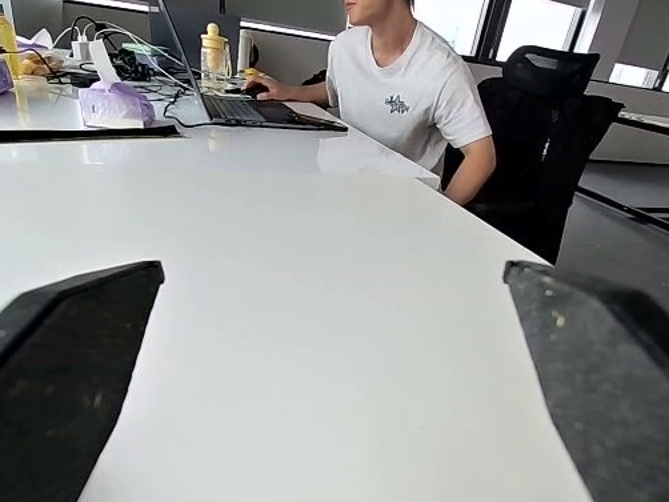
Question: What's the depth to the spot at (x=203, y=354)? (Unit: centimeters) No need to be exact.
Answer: Roughly 24 cm.

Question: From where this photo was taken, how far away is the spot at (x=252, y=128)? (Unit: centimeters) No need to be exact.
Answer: Roughly 83 cm.

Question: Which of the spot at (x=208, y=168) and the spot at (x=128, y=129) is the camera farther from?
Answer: The spot at (x=128, y=129).

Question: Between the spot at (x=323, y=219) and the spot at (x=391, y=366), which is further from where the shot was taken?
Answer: The spot at (x=323, y=219).

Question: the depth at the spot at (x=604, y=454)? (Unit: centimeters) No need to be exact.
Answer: Roughly 6 cm.

